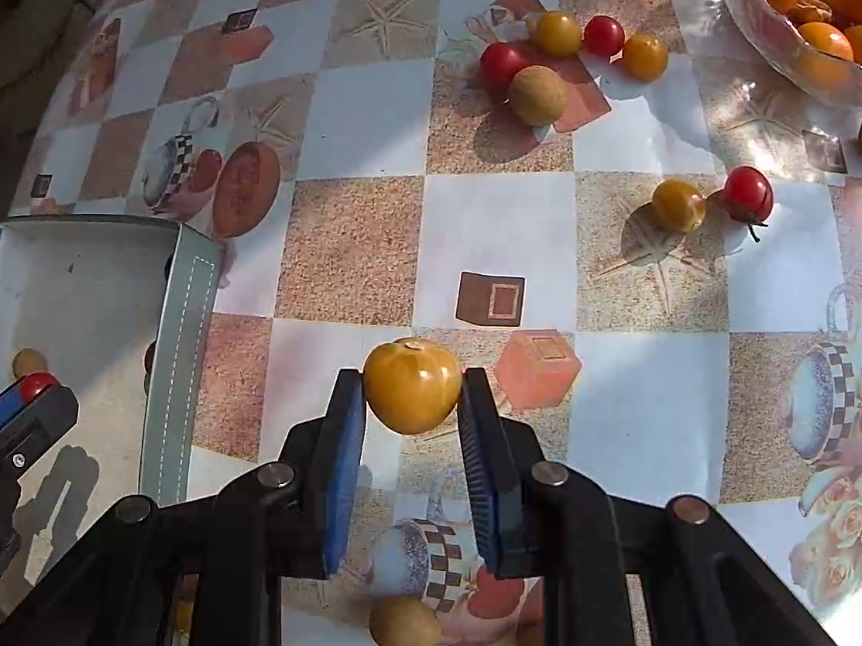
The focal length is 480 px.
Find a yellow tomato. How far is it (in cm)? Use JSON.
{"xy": [414, 385], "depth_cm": 11.0}
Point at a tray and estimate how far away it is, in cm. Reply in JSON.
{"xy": [183, 302], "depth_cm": 19.4}
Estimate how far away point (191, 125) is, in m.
0.259
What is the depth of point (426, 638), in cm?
13.3
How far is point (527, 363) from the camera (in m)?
0.171
